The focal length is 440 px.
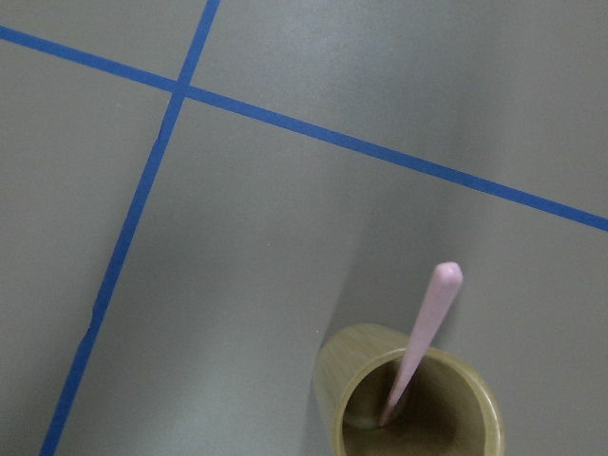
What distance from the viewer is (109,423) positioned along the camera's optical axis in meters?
0.316

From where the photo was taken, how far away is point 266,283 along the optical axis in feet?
1.095

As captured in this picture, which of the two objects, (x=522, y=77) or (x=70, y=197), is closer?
(x=70, y=197)

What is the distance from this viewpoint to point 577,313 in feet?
1.127

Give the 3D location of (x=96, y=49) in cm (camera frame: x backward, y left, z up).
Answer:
(-34.7, 16.5, 14.0)

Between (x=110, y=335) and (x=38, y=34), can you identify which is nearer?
(x=110, y=335)

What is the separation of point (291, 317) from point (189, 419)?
0.103m

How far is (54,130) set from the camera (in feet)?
1.110

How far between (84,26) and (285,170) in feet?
0.650

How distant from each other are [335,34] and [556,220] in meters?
0.233

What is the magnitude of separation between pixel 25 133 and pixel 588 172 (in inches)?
17.62

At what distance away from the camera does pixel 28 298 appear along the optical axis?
0.323 m

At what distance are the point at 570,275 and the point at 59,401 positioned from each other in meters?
0.398

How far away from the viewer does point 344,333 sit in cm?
30.8

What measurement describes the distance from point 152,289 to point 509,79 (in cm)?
33.2

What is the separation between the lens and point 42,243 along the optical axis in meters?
0.328

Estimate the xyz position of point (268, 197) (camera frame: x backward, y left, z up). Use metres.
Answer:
(-0.342, 0.029, 0.023)

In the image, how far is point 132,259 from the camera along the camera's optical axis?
330 millimetres

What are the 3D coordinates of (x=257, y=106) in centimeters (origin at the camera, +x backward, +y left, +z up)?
(-34.9, 3.8, 9.5)

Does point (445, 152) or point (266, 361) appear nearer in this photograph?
point (266, 361)

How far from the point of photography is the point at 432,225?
346 millimetres
